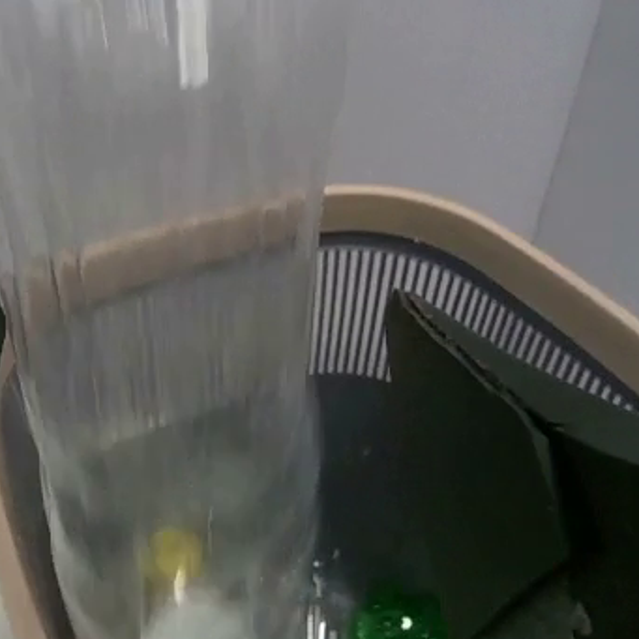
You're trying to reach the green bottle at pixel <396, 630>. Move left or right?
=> The green bottle at pixel <396, 630>? right.
